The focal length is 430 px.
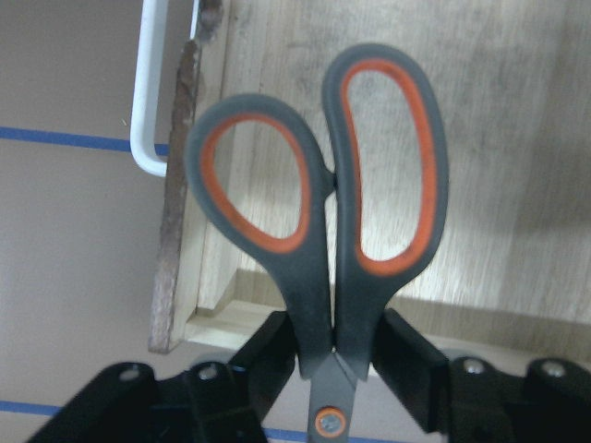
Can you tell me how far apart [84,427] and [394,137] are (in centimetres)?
20.3

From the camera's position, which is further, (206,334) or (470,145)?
(470,145)

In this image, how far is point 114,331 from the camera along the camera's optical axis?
1.228ft

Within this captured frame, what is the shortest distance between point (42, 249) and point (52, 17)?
0.626ft

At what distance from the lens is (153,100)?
0.737ft

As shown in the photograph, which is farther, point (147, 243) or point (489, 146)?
point (147, 243)

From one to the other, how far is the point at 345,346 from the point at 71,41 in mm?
345

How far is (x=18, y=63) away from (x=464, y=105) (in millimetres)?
345

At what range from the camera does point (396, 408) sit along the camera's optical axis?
0.377m

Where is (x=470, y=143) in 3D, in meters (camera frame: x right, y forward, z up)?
(0.092, 0.238, 0.042)

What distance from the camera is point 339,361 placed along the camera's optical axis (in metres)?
0.136

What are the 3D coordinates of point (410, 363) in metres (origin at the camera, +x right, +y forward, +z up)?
(0.029, 0.117, -0.039)

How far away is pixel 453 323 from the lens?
258 mm

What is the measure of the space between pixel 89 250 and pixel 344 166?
31.1 cm

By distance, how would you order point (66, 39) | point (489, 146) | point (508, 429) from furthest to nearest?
1. point (66, 39)
2. point (489, 146)
3. point (508, 429)

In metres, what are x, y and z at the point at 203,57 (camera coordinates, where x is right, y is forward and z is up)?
(-0.043, 0.184, 0.070)

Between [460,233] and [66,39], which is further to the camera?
[66,39]

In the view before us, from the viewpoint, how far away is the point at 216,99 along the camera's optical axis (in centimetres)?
19.7

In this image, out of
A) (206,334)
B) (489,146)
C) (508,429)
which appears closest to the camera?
(508,429)

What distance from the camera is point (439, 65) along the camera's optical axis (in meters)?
0.235

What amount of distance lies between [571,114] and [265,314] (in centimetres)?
19.9

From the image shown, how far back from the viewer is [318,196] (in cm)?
12.6

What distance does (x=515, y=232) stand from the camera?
0.247 metres
